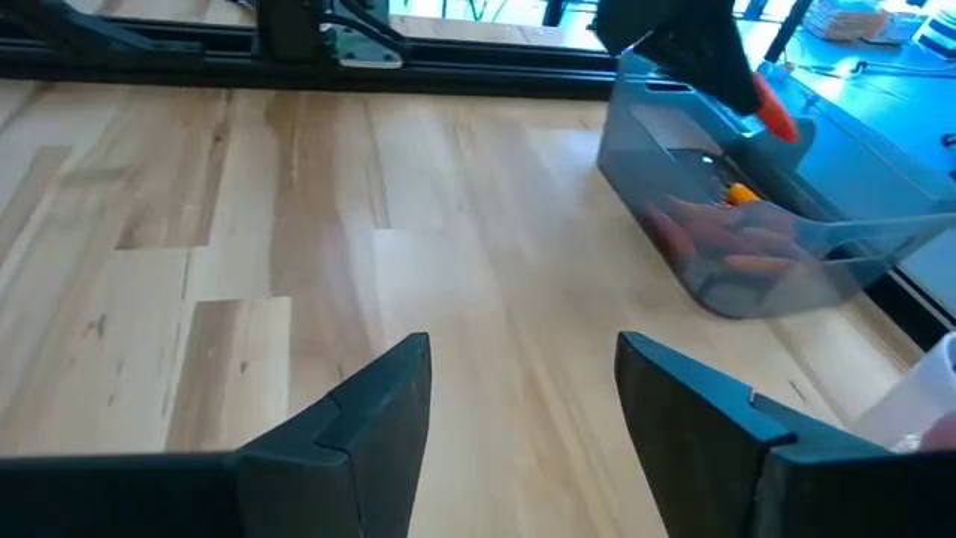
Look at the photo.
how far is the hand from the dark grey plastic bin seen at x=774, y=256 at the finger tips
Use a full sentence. The straight-line distance between the gripper tips and the dark grey plastic bin is 20 centimetres.
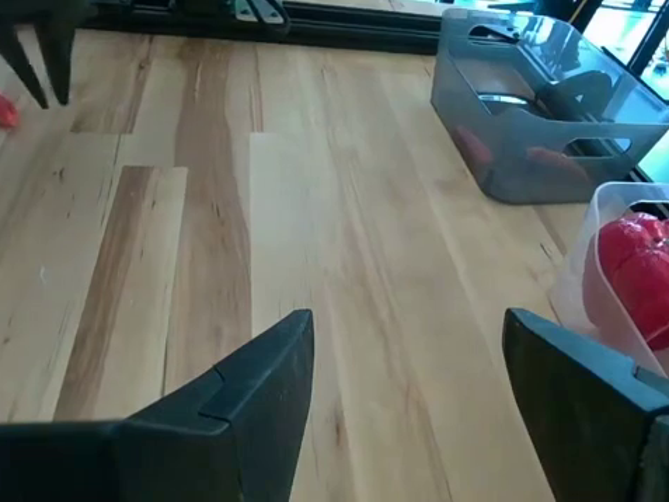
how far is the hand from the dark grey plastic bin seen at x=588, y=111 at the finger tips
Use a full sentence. The straight-line distance between the gripper tips and the dark grey plastic bin is 43 centimetres.
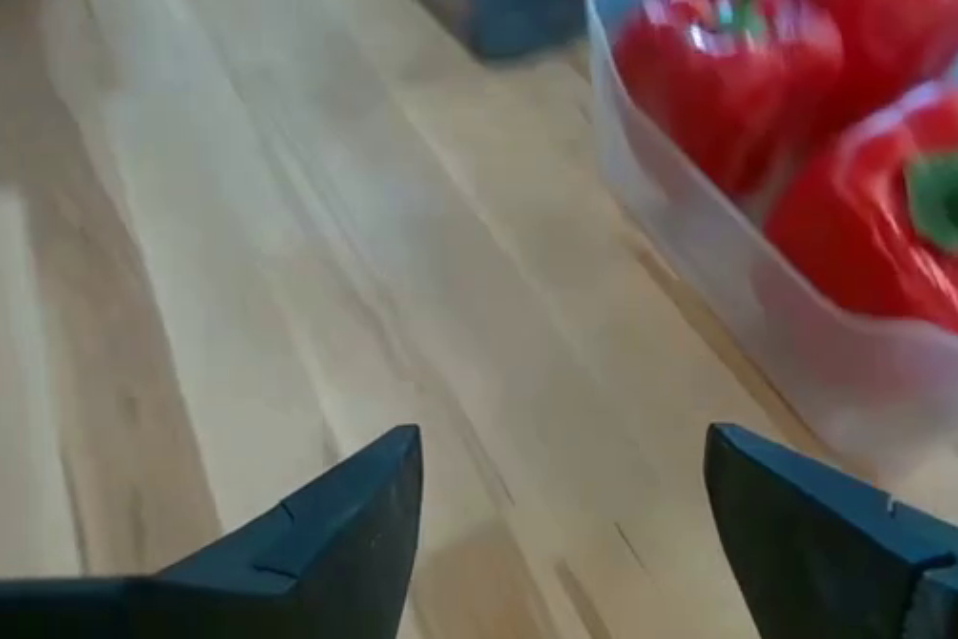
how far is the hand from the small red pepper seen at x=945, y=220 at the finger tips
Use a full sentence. The straight-line distance between the gripper tips and the small red pepper seen at x=945, y=220 is 12 centimetres.
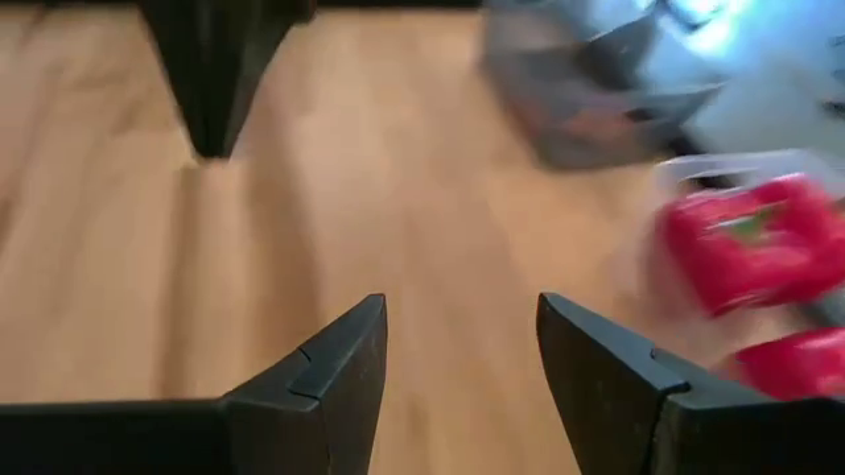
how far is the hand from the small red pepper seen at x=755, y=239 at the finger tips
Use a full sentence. The straight-line distance between the gripper tips and the small red pepper seen at x=755, y=239 is 19 centimetres.
